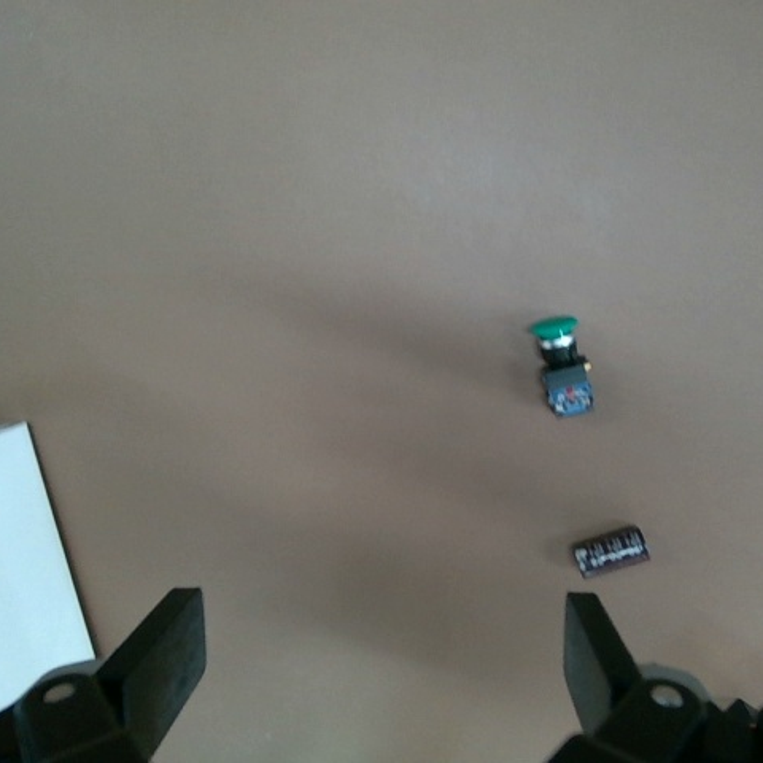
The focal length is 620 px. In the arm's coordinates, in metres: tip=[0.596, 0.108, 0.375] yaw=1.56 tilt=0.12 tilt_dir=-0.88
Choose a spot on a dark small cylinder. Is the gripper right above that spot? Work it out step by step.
Dark small cylinder: at (612, 552)
Spot straight below the gripper: (453, 370)
Error right in the image ≈ 0.140 m
Error up in the image ≈ -0.158 m
Image right, in the arm's axes = (cos(yaw), sin(yaw)) = (cos(1.56), sin(1.56)) = (0.011, 1.000)
Image up, in the arm's axes = (-sin(yaw), cos(yaw)) = (-1.000, 0.011)
Move = error right × image right + error up × image up = 0.140 × (0.011, 1.000) + (-0.158) × (-1.000, 0.011) = (0.160, 0.138) m
Goal = tip + move = (0.596, 0.108) + (0.160, 0.138) = (0.756, 0.246) m
Distance to move = √(0.160² + 0.138²) = 0.211 m
Lined up (within 0.02 m)? 0.211 ≥ 0.02, so no
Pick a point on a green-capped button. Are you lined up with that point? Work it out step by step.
Green-capped button: at (563, 371)
Spot straight below the gripper: (453, 370)
Error right in the image ≈ 0.091 m
Error up in the image ≈ 0.004 m
Image right, in the arm's axes = (cos(yaw), sin(yaw)) = (cos(1.56), sin(1.56)) = (0.011, 1.000)
Image up, in the arm's axes = (-sin(yaw), cos(yaw)) = (-1.000, 0.011)
Move = error right × image right + error up × image up = 0.091 × (0.011, 1.000) + 0.004 × (-1.000, 0.011) = (-0.003, 0.091) m
Goal = tip + move = (0.596, 0.108) + (-0.003, 0.091) = (0.593, 0.199) m
Distance to move = √((-0.003)² + 0.091²) = 0.091 m
Lined up (within 0.02 m)? 0.091 ≥ 0.02, so no
